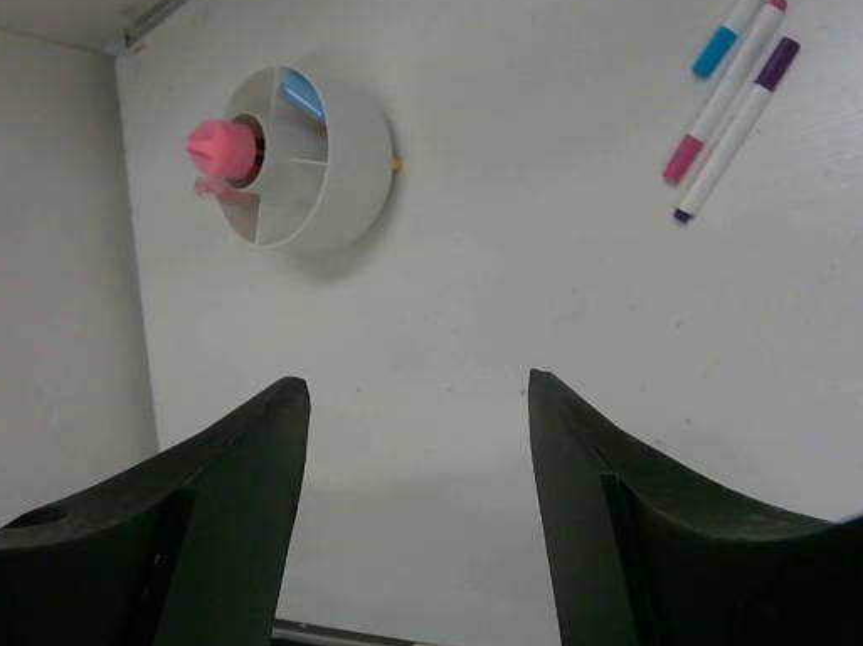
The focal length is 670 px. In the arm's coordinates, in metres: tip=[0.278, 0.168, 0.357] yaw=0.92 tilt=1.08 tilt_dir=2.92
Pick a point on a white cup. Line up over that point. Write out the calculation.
White cup: pixel (301, 155)
Going straight down, the gripper lands at: (761, 355)
Error right in the image ≈ -0.310 m
Error up in the image ≈ 0.160 m
Image right, in the arm's axes = (cos(yaw), sin(yaw)) = (cos(0.92), sin(0.92)) = (0.606, 0.796)
Image up, in the arm's axes = (-sin(yaw), cos(yaw)) = (-0.796, 0.606)
Move = error right × image right + error up × image up = -0.310 × (0.606, 0.796) + 0.160 × (-0.796, 0.606) = (-0.315, -0.150) m
New position = tip + move = (0.278, 0.168) + (-0.315, -0.150) = (-0.037, 0.018) m
Length of the move = √((-0.315)² + (-0.150)²) = 0.349 m
Lined up before the move (within 0.02 m)? 0.349 ≥ 0.02, so no
